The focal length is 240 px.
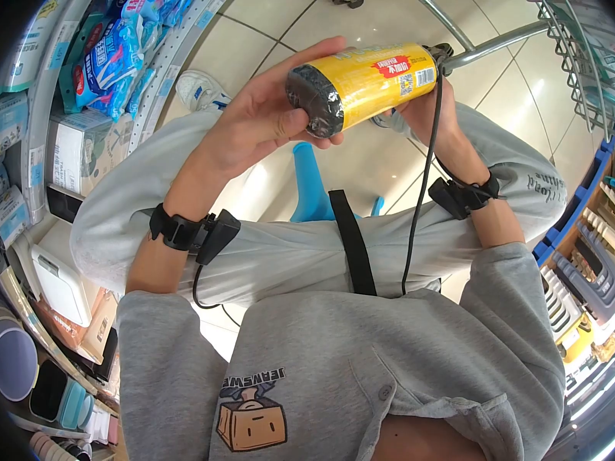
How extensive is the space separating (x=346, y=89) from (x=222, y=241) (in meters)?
0.210

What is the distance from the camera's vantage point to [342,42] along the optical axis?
0.132 metres

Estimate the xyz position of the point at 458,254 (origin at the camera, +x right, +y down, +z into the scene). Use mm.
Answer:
(251, 39, 336)

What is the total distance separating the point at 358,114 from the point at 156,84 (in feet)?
1.698

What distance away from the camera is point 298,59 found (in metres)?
0.146

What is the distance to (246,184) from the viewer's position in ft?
2.340

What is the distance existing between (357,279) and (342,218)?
0.105 metres

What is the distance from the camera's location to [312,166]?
0.592 m

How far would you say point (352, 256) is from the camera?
0.351 meters

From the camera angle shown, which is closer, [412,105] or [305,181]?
[412,105]

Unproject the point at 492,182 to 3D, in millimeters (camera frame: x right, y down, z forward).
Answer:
(232, -62, 227)

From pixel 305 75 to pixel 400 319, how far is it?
0.776ft

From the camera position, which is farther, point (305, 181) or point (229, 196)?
point (229, 196)

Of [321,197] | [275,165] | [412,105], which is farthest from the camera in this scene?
[275,165]

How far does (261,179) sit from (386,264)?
49.0cm

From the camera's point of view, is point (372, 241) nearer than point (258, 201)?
Yes

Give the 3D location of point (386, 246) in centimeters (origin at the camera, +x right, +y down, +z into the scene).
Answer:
(12.1, 2.4, 34.9)

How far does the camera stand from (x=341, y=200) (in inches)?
17.38

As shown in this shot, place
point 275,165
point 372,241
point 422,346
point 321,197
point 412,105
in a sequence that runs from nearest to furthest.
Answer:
point 422,346 → point 412,105 → point 372,241 → point 321,197 → point 275,165

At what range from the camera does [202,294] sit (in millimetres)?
314

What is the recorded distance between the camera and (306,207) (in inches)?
19.90

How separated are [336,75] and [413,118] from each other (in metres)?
0.161

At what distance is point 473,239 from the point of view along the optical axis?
317mm
